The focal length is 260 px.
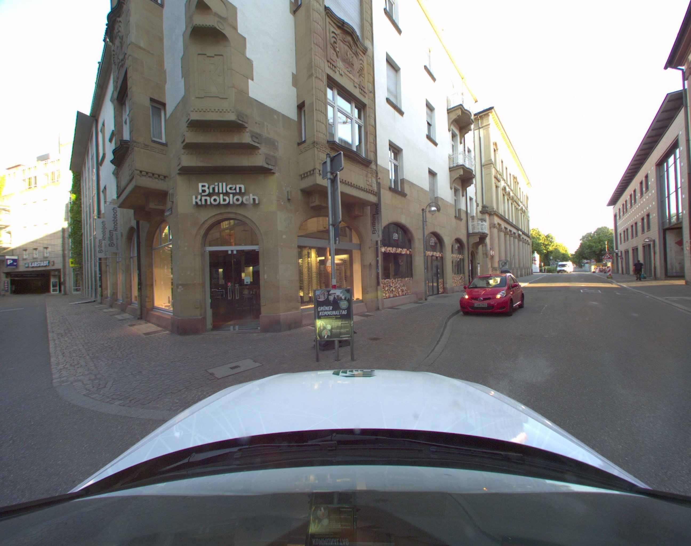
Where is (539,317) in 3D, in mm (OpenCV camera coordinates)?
(5775, 1385, 7887)

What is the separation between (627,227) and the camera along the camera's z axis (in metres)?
33.6

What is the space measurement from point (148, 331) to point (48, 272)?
5033cm

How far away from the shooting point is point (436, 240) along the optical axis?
16.4 metres

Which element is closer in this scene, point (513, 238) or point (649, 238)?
point (649, 238)

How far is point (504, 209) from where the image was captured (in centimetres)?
3170

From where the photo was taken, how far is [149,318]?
8.86m

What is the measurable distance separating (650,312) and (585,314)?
7.63ft

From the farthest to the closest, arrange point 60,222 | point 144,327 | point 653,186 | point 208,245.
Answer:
point 60,222 > point 653,186 > point 144,327 > point 208,245

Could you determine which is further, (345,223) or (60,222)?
(60,222)

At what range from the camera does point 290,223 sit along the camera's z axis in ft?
23.7

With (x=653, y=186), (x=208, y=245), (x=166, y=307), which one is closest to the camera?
(x=208, y=245)

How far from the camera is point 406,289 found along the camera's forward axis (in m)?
12.6

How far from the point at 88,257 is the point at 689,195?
42.1 metres

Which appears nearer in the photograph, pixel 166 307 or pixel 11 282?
pixel 166 307

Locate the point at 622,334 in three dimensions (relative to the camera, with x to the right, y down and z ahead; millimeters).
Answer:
(6032, 1373, 5728)

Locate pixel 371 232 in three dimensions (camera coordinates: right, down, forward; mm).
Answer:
(816, -1498, 9966)

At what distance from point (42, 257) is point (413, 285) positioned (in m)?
47.3

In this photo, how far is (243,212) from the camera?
6.86m

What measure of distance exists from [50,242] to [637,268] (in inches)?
2526

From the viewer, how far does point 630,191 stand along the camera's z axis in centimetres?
3077

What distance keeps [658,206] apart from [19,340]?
38.0 metres

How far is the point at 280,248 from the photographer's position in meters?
6.97
